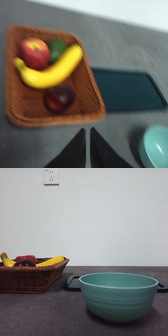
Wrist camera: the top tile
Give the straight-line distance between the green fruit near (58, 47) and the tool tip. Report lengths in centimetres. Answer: 37.2
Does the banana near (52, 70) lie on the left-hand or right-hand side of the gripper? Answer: left
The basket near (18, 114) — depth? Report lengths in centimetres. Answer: 31.1
